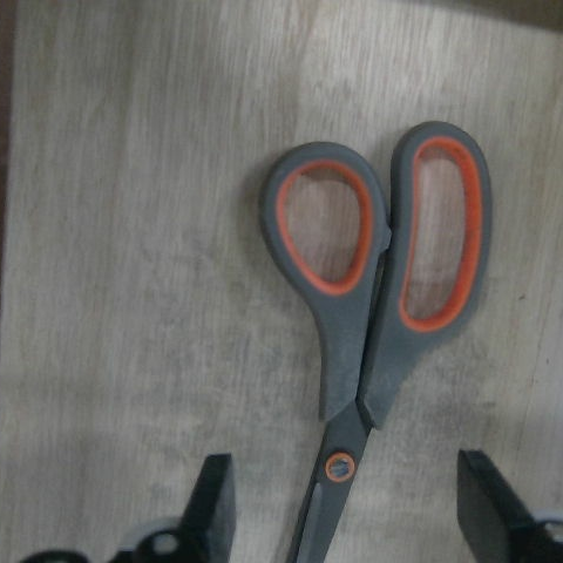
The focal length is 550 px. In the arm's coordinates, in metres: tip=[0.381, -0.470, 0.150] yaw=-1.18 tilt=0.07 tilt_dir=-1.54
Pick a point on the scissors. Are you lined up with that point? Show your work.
Scissors: pixel (370, 351)
Where the gripper would land: (332, 437)
Gap right in the image ≈ 0.013 m
Gap up in the image ≈ 0.031 m
Image right, in the arm's axes = (cos(yaw), sin(yaw)) = (cos(-1.18), sin(-1.18)) = (0.381, -0.925)
Image up, in the arm's axes = (-sin(yaw), cos(yaw)) = (0.925, 0.381)
Move = gap right × image right + gap up × image up = 0.013 × (0.381, -0.925) + 0.031 × (0.925, 0.381) = (0.034, 0.000) m
Target = tip + move = (0.381, -0.470) + (0.034, 0.000) = (0.415, -0.470) m
Distance to move = √(0.034² + 0.000²) = 0.034 m
Lined up (within 0.02 m)? 0.034 ≥ 0.02, so no
